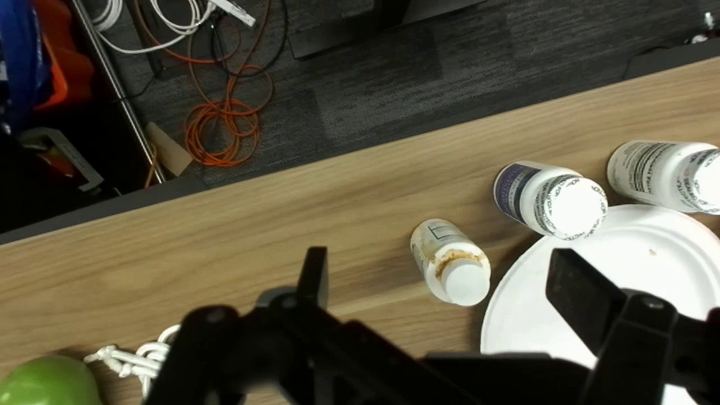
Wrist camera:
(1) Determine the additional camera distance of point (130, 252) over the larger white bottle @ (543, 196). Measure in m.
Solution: 0.087 metres.
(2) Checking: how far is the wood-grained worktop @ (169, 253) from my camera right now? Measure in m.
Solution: 0.341 metres.
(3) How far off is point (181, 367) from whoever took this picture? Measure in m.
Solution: 0.088 metres.
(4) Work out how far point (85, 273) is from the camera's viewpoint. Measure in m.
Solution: 0.343 metres.
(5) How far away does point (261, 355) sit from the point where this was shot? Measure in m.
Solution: 0.111 metres.
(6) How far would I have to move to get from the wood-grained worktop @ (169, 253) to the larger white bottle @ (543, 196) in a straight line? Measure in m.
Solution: 0.288 metres.
